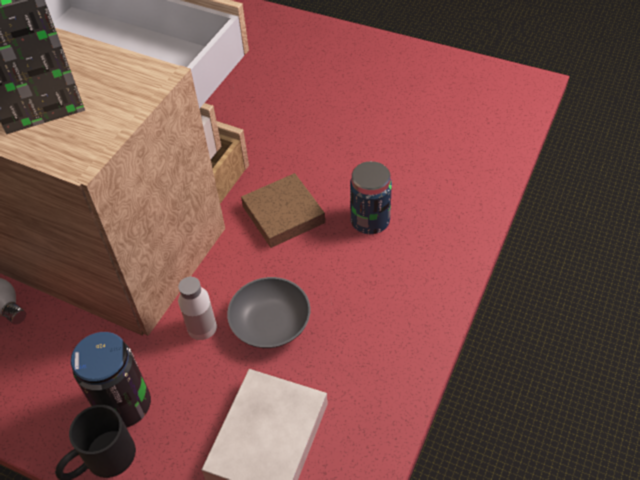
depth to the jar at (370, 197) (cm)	120
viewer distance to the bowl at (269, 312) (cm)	118
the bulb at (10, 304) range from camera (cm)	117
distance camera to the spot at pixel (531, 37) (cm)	252
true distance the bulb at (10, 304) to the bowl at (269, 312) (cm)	39
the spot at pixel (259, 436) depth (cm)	103
